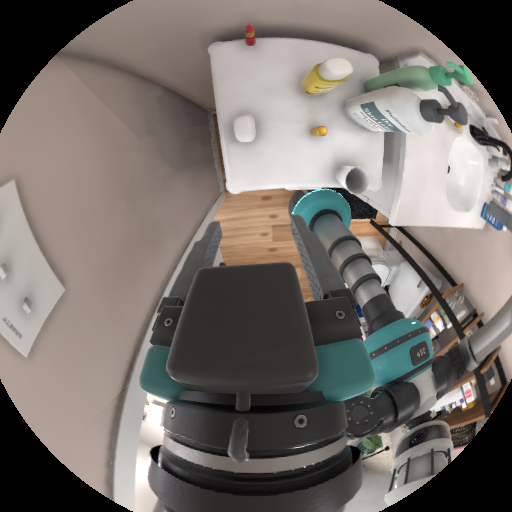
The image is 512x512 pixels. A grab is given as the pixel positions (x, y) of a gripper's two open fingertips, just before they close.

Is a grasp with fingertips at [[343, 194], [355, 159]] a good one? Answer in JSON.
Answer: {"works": true}

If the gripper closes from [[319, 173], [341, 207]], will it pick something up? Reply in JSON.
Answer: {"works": false, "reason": "misses"}

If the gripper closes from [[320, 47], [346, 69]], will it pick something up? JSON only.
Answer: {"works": false, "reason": "slips"}

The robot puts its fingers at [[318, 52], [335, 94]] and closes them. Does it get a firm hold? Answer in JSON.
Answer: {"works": true}

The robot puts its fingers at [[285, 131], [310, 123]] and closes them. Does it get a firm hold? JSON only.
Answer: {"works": false, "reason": "finger_hits_object"}

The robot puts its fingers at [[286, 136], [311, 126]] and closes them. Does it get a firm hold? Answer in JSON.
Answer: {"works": false, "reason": "finger_hits_object"}

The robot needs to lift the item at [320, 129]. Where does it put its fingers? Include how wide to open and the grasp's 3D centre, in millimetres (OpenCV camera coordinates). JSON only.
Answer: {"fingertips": [[312, 122], [318, 142]], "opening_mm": 41, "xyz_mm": [110, -227, 242]}

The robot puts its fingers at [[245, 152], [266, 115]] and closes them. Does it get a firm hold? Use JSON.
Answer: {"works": false, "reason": "slips"}

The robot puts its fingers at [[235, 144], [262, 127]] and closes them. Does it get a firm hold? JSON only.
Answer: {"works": true}

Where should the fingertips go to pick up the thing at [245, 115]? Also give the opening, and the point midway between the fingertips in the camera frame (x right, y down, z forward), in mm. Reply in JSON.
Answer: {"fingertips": [[229, 129], [261, 128]], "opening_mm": 57, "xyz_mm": [-19, -225, 244]}

